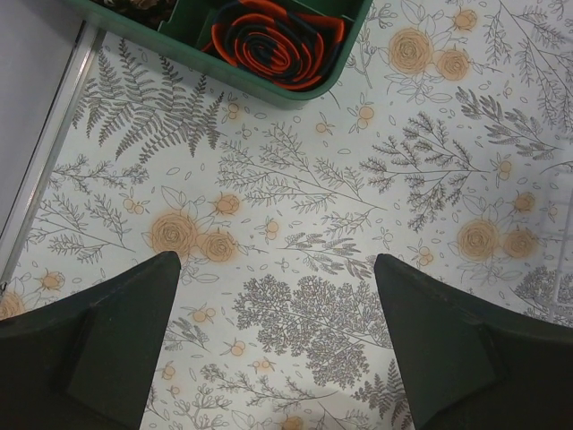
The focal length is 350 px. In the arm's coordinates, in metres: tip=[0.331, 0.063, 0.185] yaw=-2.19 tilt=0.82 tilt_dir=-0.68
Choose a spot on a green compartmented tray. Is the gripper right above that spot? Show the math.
Green compartmented tray: at (192, 17)
Where the gripper would land: (265, 227)
Offset right in the image ≈ -0.057 m
Offset up in the image ≈ 0.162 m
Image right, in the arm's axes = (cos(yaw), sin(yaw)) = (cos(-2.19), sin(-2.19)) = (-0.580, -0.814)
Image up, in the arm's axes = (-sin(yaw), cos(yaw)) = (0.814, -0.580)
Move = offset right × image right + offset up × image up = -0.057 × (-0.580, -0.814) + 0.162 × (0.814, -0.580) = (0.165, -0.048) m
Target = tip + move = (0.331, 0.063) + (0.165, -0.048) = (0.496, 0.015) m
Length of the move = √(0.165² + (-0.048)²) = 0.172 m
Lined up (within 0.02 m)? 0.172 ≥ 0.02, so no
